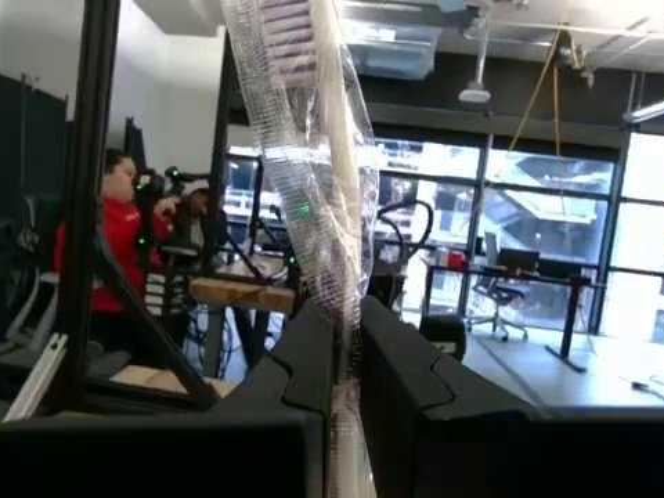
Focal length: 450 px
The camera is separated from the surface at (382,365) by 3.1 in.
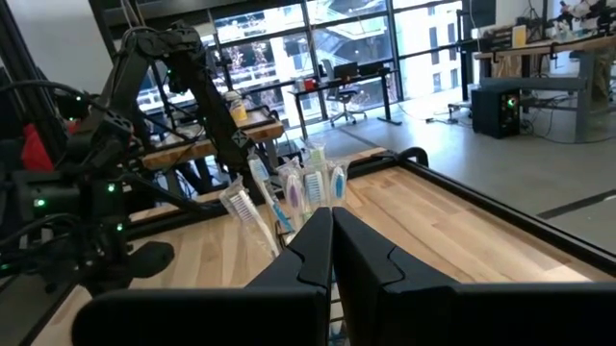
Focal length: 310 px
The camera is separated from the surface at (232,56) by 173.0 in.
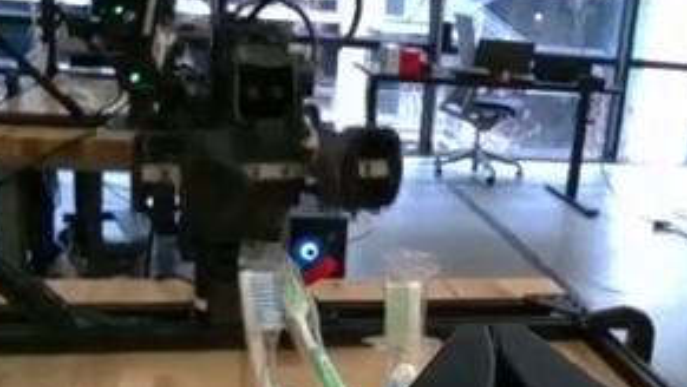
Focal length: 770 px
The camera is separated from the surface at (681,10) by 186.8 in.
